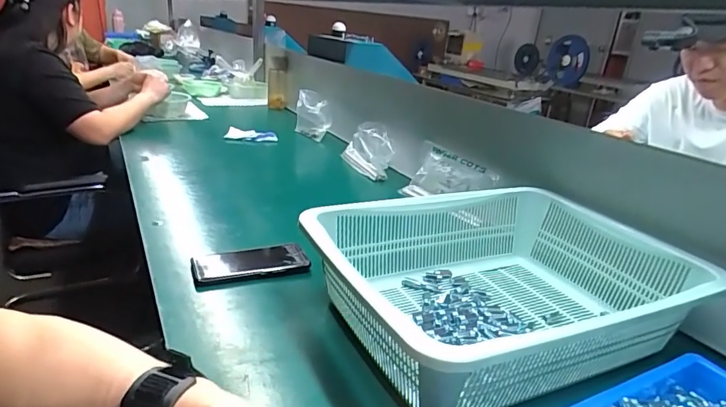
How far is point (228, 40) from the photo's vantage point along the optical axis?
8.024 feet

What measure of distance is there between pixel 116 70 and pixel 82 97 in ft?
3.42

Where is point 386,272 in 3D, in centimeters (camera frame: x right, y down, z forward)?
(3.5, 10.0, 68.1)

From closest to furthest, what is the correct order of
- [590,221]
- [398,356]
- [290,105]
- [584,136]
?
[398,356] < [590,221] < [584,136] < [290,105]

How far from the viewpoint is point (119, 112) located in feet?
4.23

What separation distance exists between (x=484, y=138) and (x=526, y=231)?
0.52m

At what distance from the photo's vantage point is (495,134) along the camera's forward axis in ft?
3.85

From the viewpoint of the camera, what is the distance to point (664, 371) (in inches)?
19.16

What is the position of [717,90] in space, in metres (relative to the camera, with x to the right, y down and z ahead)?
(0.756, -0.242, 1.021)

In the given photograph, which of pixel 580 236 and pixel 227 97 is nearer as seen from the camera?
pixel 580 236

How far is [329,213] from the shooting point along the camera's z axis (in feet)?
2.02

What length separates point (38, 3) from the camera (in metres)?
1.25

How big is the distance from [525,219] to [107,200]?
1140 mm

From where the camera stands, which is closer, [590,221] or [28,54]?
[590,221]

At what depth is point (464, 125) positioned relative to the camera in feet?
4.06

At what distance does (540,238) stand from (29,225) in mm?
1337

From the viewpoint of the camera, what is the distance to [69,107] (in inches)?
47.86

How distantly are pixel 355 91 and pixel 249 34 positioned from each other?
0.98 m

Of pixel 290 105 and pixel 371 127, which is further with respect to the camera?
pixel 290 105

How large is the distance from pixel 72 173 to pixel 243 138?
1.549 ft

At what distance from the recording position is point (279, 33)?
2.01 meters

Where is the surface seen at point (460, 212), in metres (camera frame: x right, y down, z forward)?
(0.149, 0.014, 0.718)

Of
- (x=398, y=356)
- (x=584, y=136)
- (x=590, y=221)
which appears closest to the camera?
(x=398, y=356)
